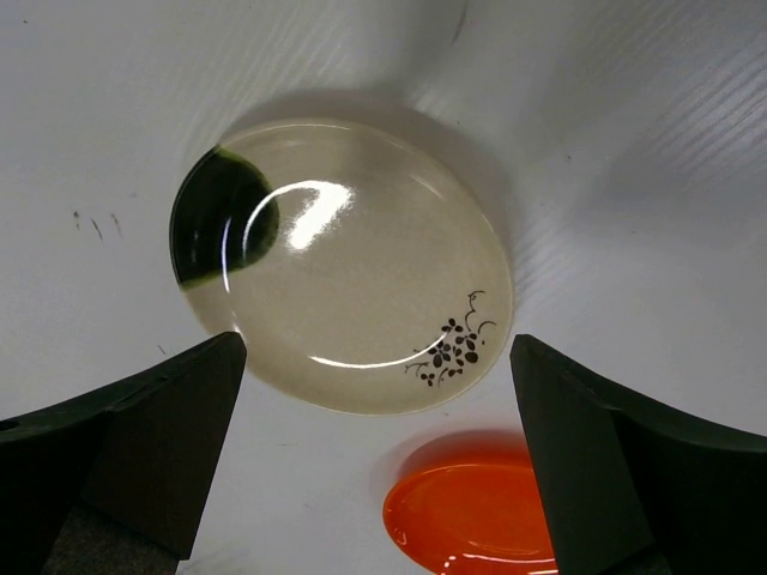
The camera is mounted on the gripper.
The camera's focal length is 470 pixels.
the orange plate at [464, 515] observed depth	300 millimeters
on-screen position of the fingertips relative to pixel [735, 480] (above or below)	above
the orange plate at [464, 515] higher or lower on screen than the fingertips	lower
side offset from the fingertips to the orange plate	right: 51 millimeters
